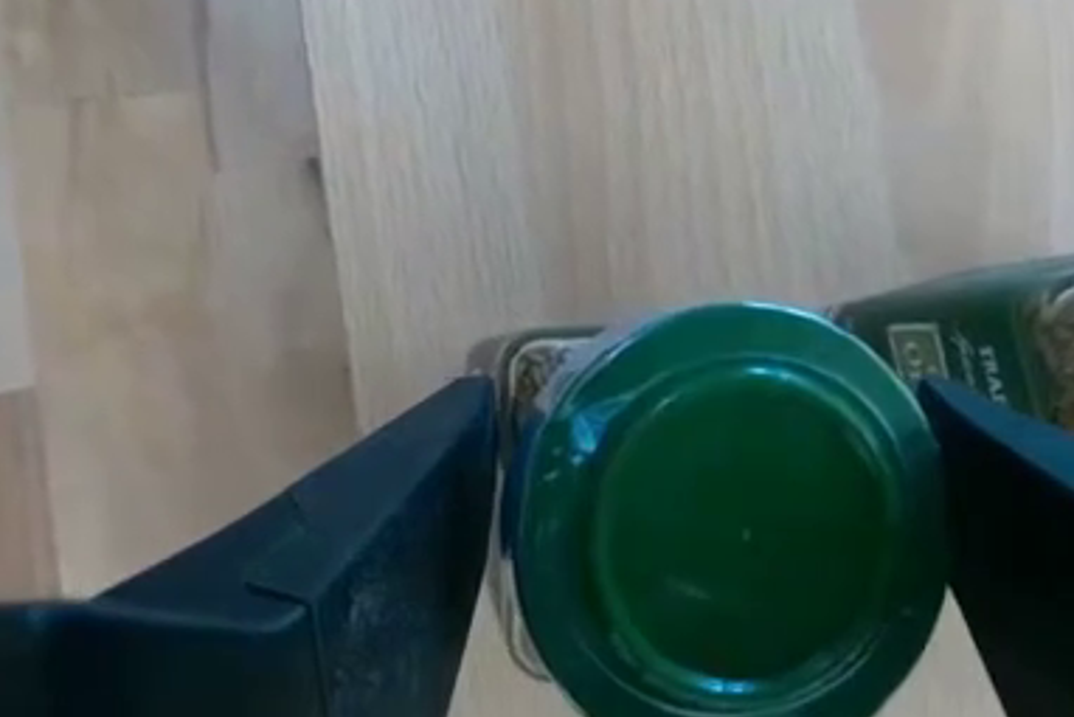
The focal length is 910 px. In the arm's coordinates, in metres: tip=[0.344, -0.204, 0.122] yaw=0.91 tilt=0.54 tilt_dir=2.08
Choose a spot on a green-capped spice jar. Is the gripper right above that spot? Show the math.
Green-capped spice jar: pixel (726, 515)
Spot straight below the gripper: (712, 413)
Error right in the image ≈ -0.006 m
Error up in the image ≈ -0.009 m
Image right, in the arm's axes = (cos(yaw), sin(yaw)) = (cos(0.91), sin(0.91)) = (0.614, 0.790)
Image up, in the arm's axes = (-sin(yaw), cos(yaw)) = (-0.790, 0.614)
Move = error right · image right + error up · image up = -0.006 · (0.614, 0.790) + (-0.009) · (-0.790, 0.614) = (0.003, -0.010) m
Goal = tip + move = (0.344, -0.204) + (0.003, -0.010) = (0.347, -0.214) m
Length of the move = √(0.003² + (-0.010)²) = 0.010 m
Lined up (within 0.02 m)? 0.010 < 0.02, so yes
